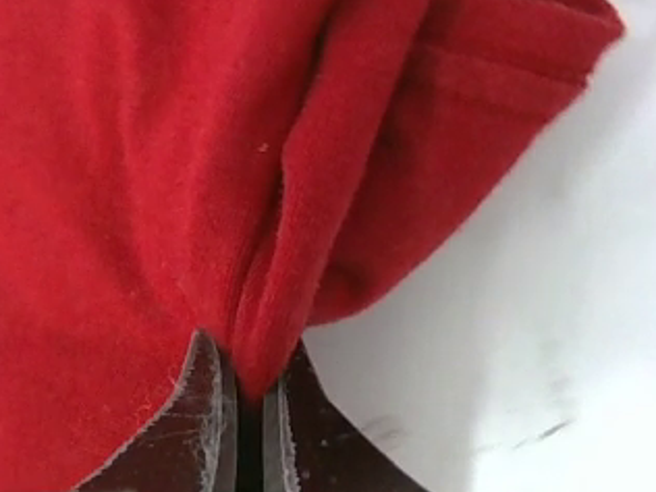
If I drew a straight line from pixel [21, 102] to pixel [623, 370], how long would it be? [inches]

approx 5.3 in

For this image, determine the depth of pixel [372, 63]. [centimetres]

Looks like 12.9 cm.

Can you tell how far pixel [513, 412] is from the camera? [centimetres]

Approximately 17.0 cm.

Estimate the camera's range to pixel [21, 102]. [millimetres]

The camera is 169 mm from pixel [21, 102].

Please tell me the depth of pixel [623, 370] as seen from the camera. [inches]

Somewhere near 6.4 in.

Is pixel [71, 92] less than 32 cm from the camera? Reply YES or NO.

YES

